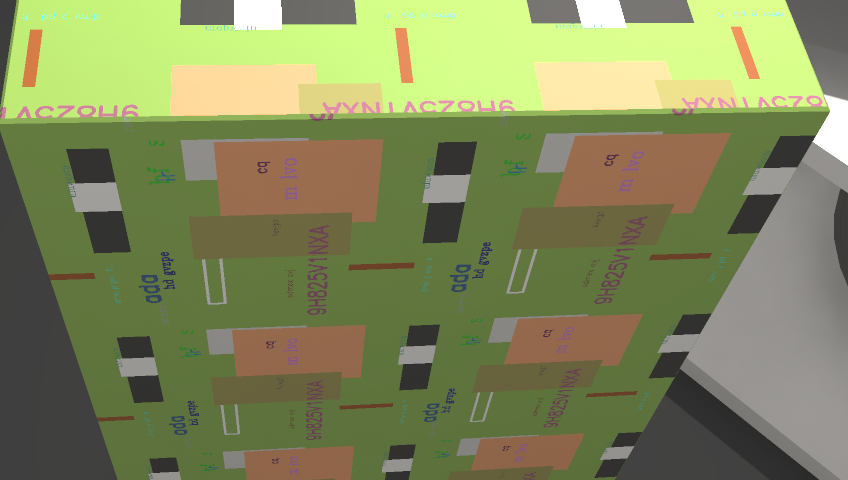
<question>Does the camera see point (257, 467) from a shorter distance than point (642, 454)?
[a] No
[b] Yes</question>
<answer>b</answer>
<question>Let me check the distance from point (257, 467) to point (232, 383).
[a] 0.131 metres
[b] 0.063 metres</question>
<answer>b</answer>
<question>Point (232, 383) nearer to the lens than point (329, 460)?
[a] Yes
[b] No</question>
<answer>a</answer>
